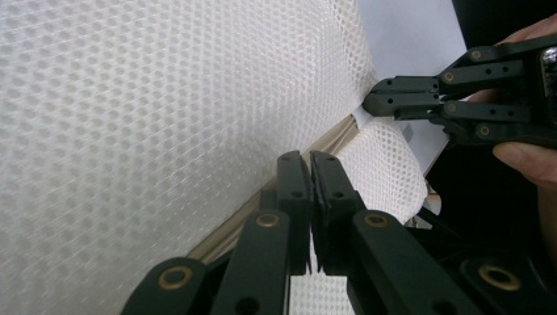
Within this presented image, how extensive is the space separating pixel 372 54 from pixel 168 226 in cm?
16.9

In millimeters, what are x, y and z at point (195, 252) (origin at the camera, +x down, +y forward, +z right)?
(32, 96, -28)

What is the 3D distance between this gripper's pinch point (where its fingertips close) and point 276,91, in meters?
0.042

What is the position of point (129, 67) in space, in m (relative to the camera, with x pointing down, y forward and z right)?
(-0.030, 0.095, -0.050)

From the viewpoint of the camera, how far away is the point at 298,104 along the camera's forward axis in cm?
13.8

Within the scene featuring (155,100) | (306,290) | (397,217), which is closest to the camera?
(155,100)

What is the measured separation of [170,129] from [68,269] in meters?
0.051

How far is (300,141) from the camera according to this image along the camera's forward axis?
139 millimetres

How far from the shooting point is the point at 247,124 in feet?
0.387

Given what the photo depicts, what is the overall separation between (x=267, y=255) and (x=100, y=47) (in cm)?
8.4

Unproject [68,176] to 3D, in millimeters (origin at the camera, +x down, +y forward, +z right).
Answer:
(5, 83, -61)

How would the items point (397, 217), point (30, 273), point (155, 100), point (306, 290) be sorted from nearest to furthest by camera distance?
1. point (30, 273)
2. point (155, 100)
3. point (306, 290)
4. point (397, 217)

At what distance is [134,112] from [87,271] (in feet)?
0.166

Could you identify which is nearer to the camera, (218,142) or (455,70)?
(218,142)

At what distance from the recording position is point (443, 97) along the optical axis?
6.99 inches

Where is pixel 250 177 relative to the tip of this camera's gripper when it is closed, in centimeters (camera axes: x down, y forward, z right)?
(0.1, 0.7, -2.2)

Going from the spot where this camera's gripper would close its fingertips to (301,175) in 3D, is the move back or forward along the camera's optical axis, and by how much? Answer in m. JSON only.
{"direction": "back", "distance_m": 0.025}

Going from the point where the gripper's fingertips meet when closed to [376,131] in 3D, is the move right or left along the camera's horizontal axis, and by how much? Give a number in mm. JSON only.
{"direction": "right", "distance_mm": 51}

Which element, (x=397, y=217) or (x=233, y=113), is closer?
(x=233, y=113)

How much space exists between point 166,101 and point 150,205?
36 millimetres

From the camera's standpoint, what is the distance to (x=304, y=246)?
0.261 ft

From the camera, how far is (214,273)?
6.3 centimetres

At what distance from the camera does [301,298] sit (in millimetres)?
130

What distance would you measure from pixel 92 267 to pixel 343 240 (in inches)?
2.92

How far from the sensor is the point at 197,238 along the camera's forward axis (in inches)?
4.04

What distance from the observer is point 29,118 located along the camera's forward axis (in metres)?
0.078

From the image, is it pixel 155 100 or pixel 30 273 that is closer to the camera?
pixel 30 273
